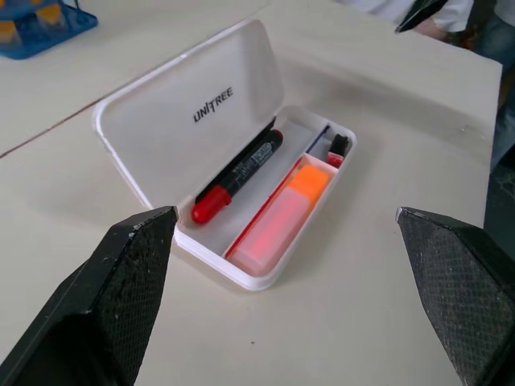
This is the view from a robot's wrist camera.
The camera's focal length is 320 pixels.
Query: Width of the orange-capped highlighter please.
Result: The real-world width of the orange-capped highlighter is close to 3.1 cm.
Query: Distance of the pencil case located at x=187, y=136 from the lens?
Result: The distance between the lens and the pencil case located at x=187, y=136 is 23.9 cm.
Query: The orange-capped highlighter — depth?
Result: Measured from the camera, the orange-capped highlighter is 22.9 cm away.
